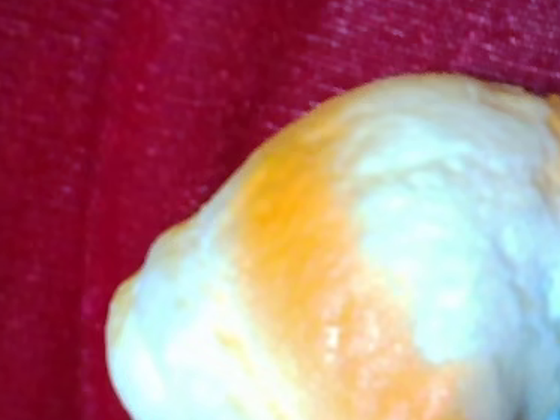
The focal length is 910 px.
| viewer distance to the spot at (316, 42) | 118 mm |
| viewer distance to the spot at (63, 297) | 135 mm |
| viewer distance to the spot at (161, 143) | 125 mm |
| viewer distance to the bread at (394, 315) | 93 mm |
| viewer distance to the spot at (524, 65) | 118 mm |
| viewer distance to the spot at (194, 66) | 120 mm |
